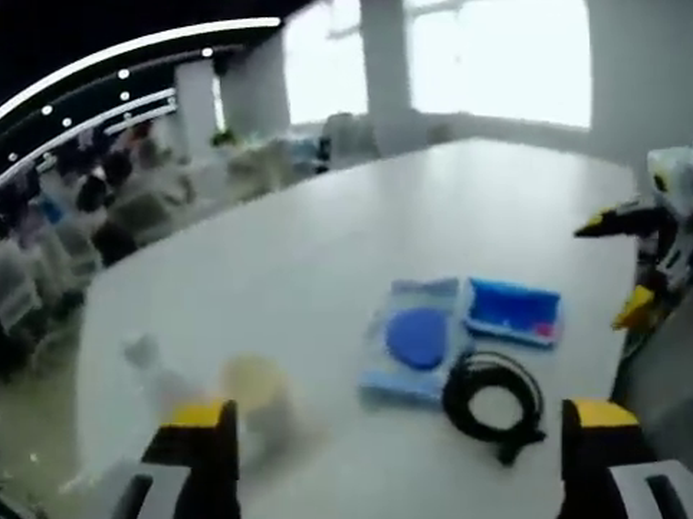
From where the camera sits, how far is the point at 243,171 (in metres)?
3.239

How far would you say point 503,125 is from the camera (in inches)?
86.42

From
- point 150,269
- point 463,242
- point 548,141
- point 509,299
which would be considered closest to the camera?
point 509,299

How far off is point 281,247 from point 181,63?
18.764 ft

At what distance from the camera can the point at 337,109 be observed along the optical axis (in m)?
3.739

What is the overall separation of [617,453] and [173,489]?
0.375 metres

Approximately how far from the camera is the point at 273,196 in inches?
43.79

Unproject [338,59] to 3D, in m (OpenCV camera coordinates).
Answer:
(-0.204, -2.576, 3.345)

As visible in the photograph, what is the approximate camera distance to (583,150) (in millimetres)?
1742

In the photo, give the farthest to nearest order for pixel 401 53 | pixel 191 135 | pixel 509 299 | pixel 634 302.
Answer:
pixel 191 135, pixel 401 53, pixel 509 299, pixel 634 302

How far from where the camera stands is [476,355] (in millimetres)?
337

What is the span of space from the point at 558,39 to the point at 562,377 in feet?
8.455

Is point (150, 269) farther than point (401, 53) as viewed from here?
No

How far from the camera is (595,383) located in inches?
9.73

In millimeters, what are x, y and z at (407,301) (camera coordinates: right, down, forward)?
(89, 61, 436)

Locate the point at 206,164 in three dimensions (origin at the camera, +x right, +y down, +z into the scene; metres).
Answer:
(-1.487, -0.986, 2.847)

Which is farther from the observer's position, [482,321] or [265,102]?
[265,102]

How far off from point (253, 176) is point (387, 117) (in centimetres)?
202.2

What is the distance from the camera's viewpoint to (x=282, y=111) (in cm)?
454.5

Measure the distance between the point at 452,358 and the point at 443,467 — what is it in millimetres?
144

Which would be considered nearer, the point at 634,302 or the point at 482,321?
the point at 634,302

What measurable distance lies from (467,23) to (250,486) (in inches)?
122.54

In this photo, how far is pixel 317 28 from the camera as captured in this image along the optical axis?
3.334 metres
